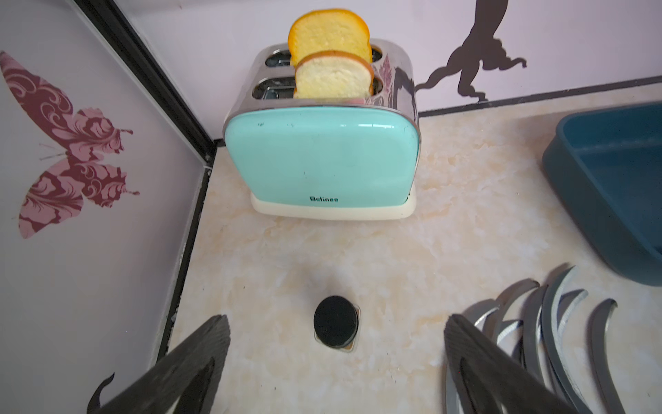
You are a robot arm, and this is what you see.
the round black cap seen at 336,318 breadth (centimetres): 4.2
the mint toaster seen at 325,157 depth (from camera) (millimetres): 269
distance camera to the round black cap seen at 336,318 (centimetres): 21.9
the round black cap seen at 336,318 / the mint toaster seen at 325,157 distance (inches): 6.3
